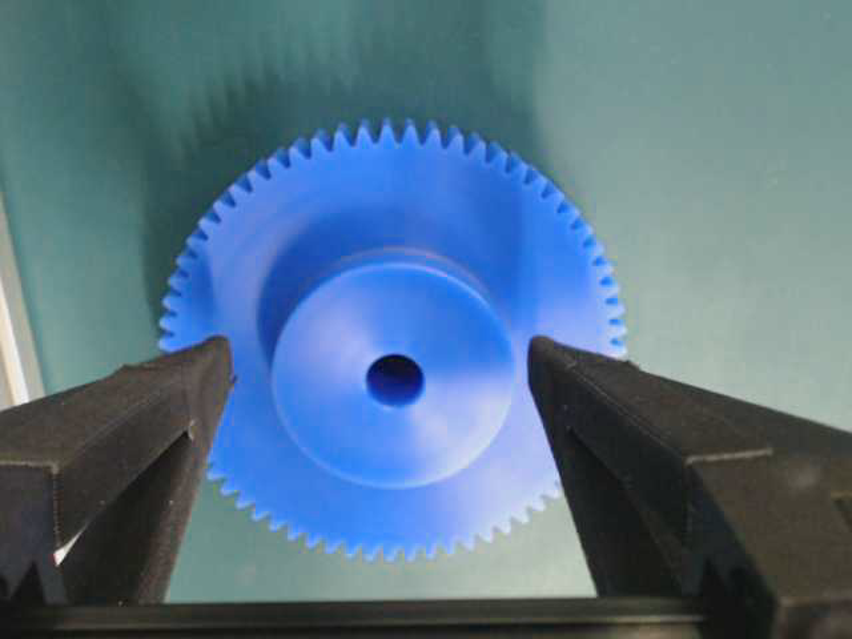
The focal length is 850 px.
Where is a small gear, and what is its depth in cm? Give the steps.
Position in the image: (393, 360)
Opposite edges: (290, 538), (480, 139)
Apparent size = sqrt((480 - 290)**2 + (538 - 139)**2) = 442 px
Physical size ~ 10.2 cm
Distance from the camera = focal length * physical size / apparent size = 850 * 10.2 / 442 = 19.6 cm
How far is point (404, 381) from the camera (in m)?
0.185
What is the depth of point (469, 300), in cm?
17.5
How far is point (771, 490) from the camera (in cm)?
9.2
